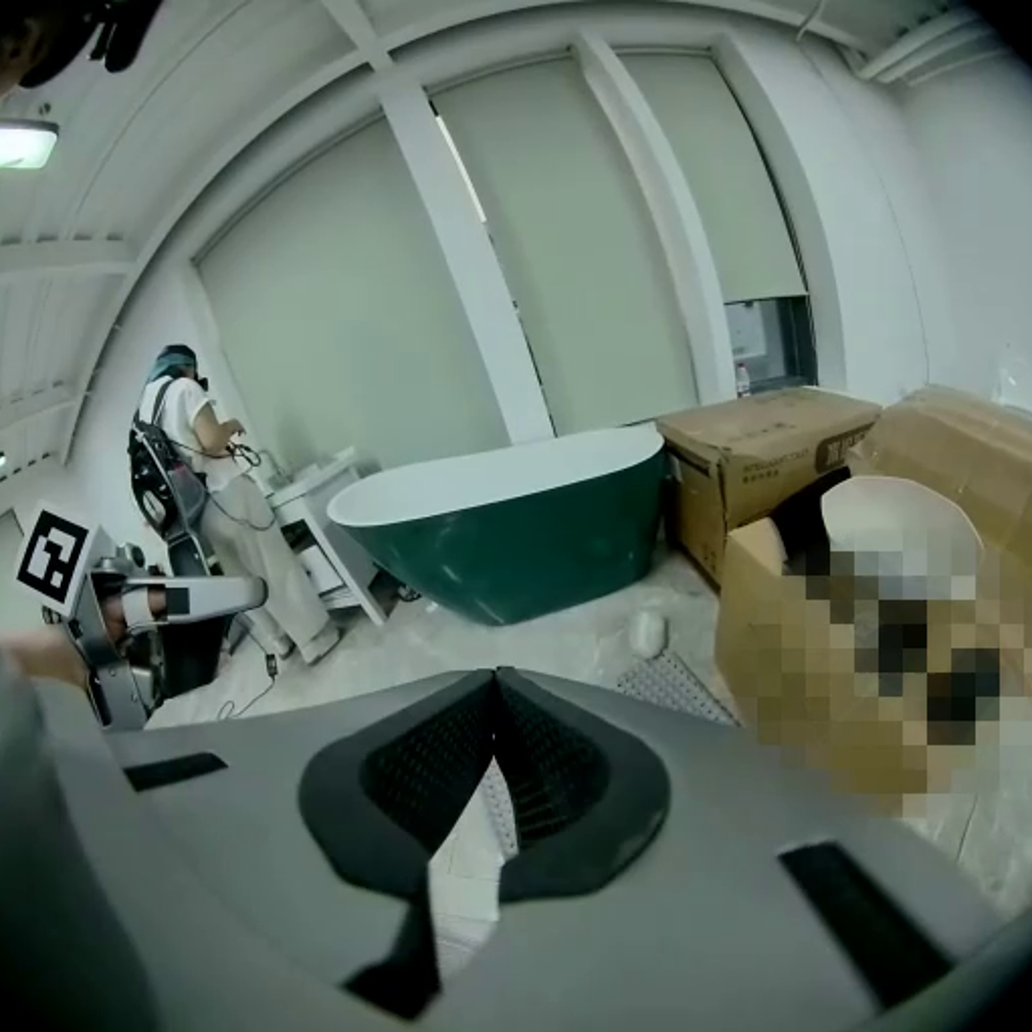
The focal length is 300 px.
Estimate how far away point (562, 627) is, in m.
1.076
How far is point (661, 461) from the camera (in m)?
0.917
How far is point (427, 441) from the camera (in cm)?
161.1
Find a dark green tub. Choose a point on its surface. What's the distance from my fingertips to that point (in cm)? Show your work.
Where the fingertips would meet: at (478, 665), depth ≈ 10.7 cm
Dark green tub: at (520, 534), depth ≈ 91.7 cm
Ahead = object depth - fingertip depth = 91.7 - 10.7 = 81.0 cm
Right of the fingertips ≈ 7.6 cm
Down from the fingertips ≈ -1.5 cm
Distance = √(ahead² + right² + down²) = √(81.0² + 7.6² + (-1.5)²) = 81.4 cm
